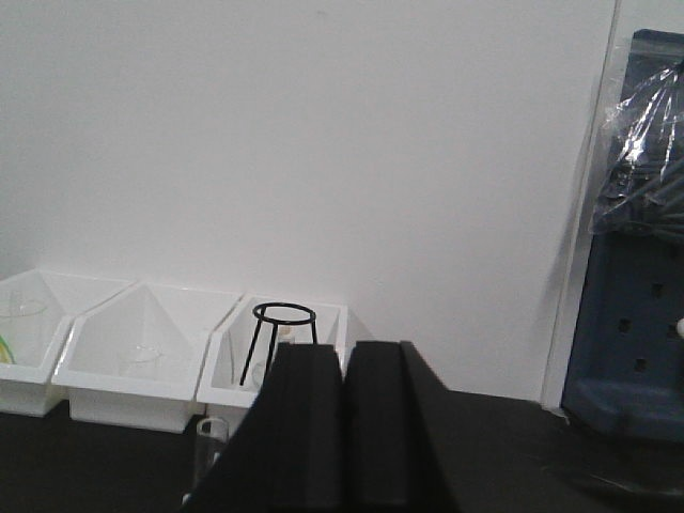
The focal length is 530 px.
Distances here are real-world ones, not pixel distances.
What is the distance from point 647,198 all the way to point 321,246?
42.8 centimetres

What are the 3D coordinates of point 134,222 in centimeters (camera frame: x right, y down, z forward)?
(-30.3, -2.4, 77.8)

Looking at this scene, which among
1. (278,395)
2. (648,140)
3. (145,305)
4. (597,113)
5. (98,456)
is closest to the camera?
(278,395)

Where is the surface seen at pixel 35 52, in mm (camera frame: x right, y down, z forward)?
(-424, -259, 741)

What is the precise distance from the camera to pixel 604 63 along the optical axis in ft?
2.384

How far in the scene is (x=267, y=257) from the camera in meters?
0.782

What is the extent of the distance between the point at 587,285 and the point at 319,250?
386mm

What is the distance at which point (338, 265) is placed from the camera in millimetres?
782

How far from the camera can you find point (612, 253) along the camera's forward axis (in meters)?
0.737

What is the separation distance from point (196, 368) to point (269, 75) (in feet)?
1.331

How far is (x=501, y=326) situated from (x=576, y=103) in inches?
13.17

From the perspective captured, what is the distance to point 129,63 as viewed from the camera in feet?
2.429

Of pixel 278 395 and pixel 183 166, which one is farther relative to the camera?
pixel 183 166

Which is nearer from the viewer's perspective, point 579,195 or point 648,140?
point 648,140

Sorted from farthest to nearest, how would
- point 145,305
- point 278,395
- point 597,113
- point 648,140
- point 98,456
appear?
point 145,305 > point 597,113 > point 648,140 > point 98,456 > point 278,395

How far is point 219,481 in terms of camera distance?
73 mm

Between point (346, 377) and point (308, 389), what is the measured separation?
1.1cm

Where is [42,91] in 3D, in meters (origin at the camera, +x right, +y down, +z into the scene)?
(-0.420, -0.208, 0.750)

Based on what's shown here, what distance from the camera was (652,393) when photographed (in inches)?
29.51

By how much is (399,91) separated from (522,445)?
494 mm

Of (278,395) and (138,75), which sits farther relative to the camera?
(138,75)

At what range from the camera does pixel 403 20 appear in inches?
28.47

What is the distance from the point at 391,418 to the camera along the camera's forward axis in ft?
0.293
